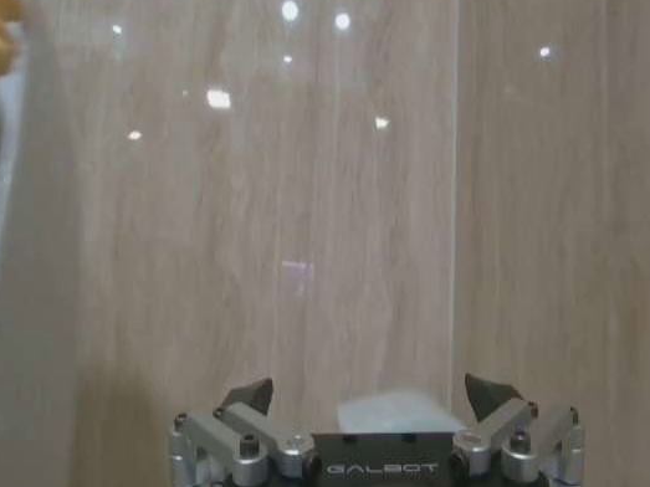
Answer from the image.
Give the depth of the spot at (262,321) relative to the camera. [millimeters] 556
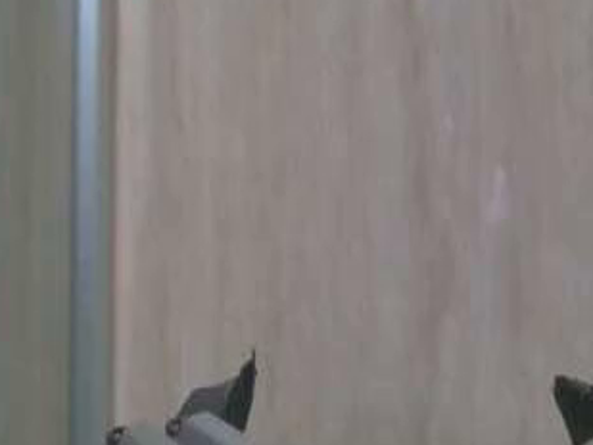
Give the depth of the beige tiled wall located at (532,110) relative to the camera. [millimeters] 706
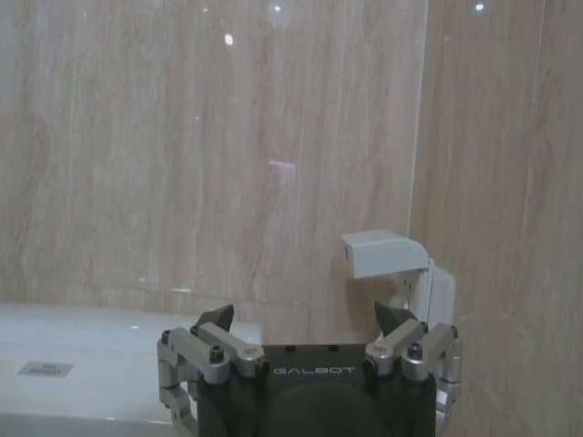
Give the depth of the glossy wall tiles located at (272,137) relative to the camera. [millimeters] 526
